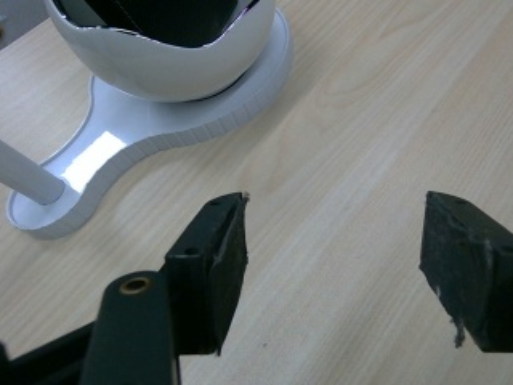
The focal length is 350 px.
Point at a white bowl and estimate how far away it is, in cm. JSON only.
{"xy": [159, 71], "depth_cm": 19.2}
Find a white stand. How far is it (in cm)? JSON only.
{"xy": [133, 127], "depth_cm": 24.3}
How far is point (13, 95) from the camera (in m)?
0.311
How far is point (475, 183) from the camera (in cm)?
19.7
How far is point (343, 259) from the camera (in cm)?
18.7
